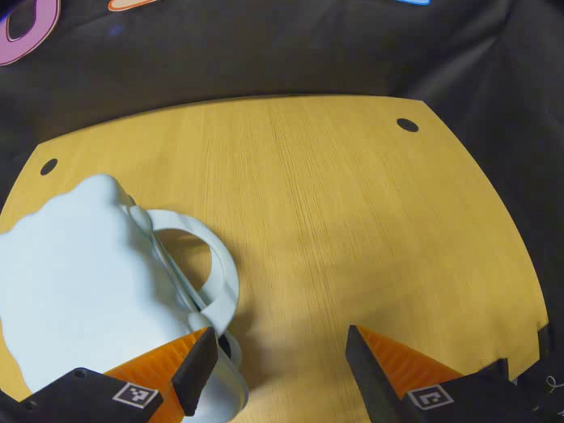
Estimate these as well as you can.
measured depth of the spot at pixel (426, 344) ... 25 centimetres.
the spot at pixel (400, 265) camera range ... 32 centimetres.
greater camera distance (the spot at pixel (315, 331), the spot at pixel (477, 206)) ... The spot at pixel (477, 206).
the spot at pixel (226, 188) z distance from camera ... 38 centimetres.
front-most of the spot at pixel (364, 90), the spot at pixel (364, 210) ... The spot at pixel (364, 210).
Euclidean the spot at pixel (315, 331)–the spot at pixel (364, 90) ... 57 centimetres.
